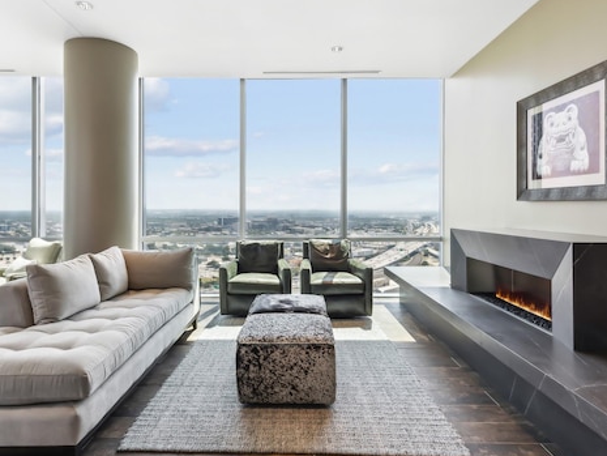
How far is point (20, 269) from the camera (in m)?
4.238
